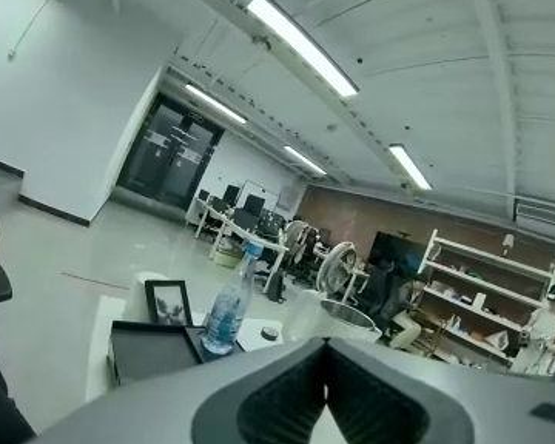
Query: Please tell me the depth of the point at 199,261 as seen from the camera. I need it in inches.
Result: Roughly 144.5 in from the viewpoint.
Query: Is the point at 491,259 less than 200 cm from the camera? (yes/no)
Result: no
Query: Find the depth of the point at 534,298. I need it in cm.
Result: Maybe 210.9 cm.
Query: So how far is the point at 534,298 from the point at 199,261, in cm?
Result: It comes to 530.6 cm.
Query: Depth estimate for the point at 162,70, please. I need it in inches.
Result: Depth: 129.3 in.
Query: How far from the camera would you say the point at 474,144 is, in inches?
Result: It's roughly 82.2 in from the lens.
